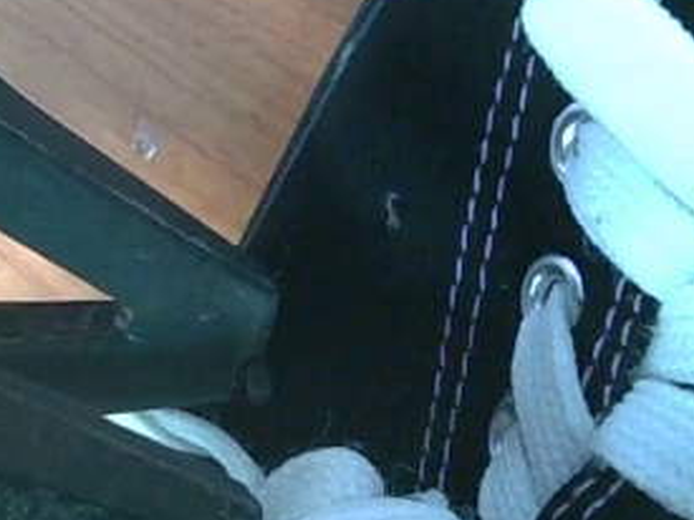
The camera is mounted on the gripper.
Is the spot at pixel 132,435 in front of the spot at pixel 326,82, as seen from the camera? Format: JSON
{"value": true}

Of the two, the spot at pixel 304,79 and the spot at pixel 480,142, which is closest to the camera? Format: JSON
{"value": "spot at pixel 480,142"}

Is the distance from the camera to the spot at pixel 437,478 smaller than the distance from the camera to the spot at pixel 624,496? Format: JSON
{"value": false}

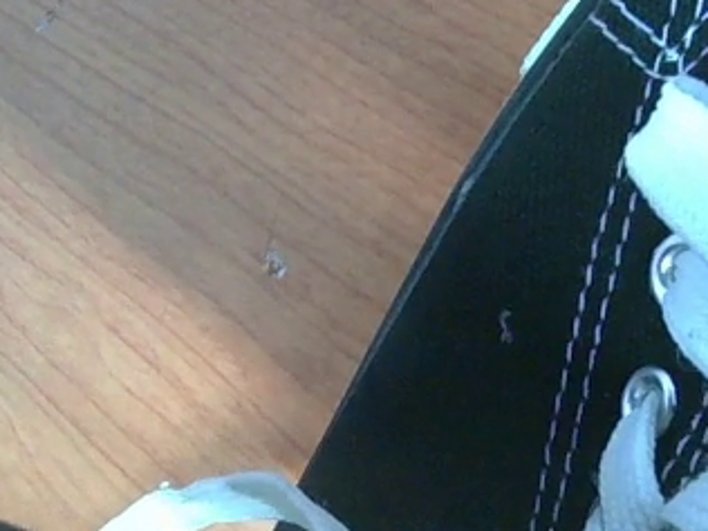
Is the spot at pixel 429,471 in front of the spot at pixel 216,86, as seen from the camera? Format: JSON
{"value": true}

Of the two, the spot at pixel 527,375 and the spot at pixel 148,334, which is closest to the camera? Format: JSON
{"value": "spot at pixel 527,375"}

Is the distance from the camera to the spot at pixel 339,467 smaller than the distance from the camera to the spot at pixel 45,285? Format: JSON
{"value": true}

